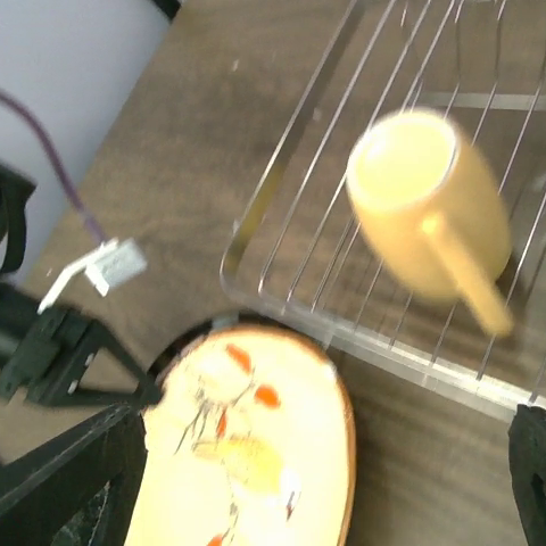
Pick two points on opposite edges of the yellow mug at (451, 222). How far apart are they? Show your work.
True size ~ 7.4 cm
Edge pixels: (374, 252), (503, 203)
Size in the image = sqrt((503 - 374)**2 + (252 - 203)**2) = 138 px
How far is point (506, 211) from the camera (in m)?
0.316
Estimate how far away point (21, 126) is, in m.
0.634
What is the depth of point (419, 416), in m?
0.292
